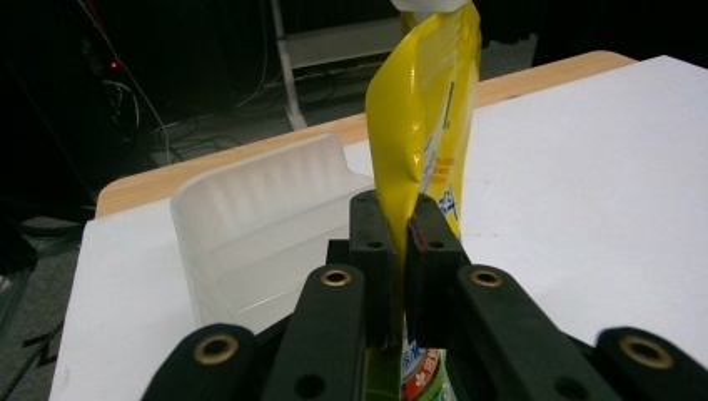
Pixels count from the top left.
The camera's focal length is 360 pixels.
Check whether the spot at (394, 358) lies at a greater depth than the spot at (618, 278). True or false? False.
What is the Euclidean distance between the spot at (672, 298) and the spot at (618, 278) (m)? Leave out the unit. 0.033
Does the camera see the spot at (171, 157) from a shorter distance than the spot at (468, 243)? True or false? False.
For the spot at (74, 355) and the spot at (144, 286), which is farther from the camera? spot at (144, 286)
